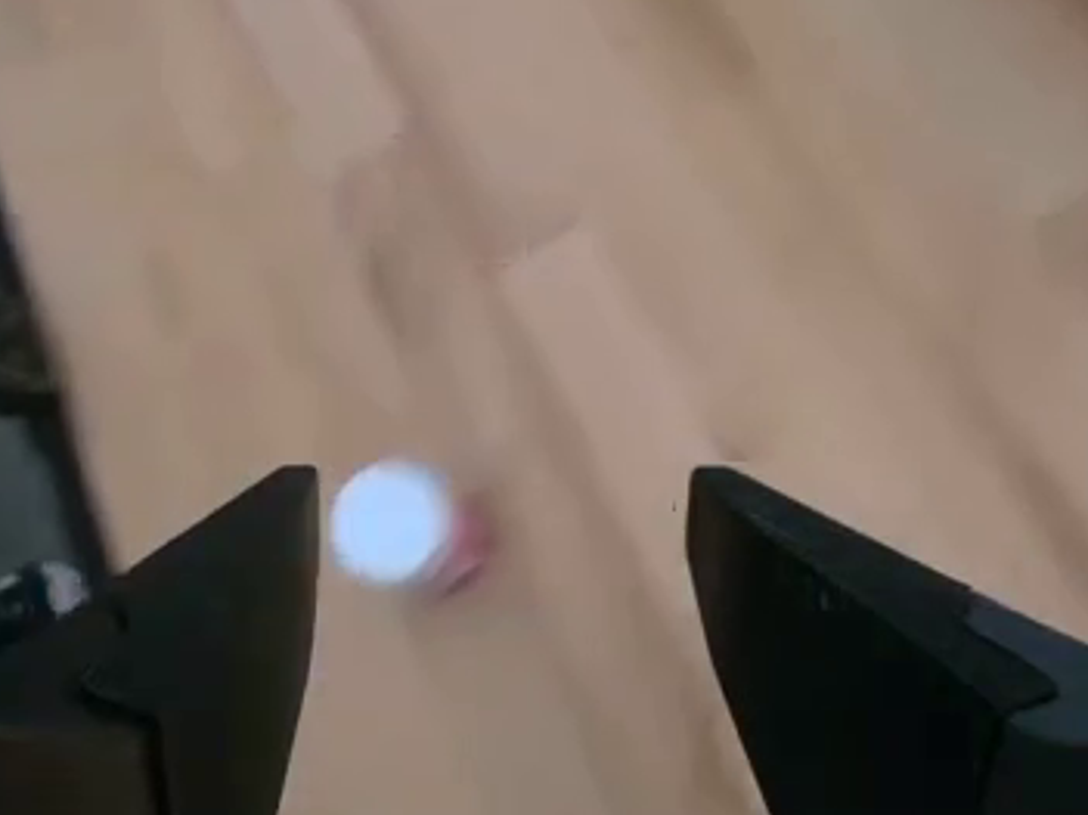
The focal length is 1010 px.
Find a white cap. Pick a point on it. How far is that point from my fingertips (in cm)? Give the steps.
Where the fingertips would meet: at (516, 504), depth ~ 10.9 cm
White cap: at (398, 506), depth ~ 32.2 cm
Forward = object depth - fingertip depth = 32.2 - 10.9 = 21.3 cm
Right of the fingertips ~ -1.7 cm
Down from the fingertips ~ 3.7 cm
Distance = sqrt(forward**2 + right**2 + down**2) = sqrt(21.3**2 + (-1.7)**2 + 3.7**2) = 21.7 cm
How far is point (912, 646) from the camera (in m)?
0.067
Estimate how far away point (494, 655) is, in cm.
37.4
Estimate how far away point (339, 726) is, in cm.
38.3
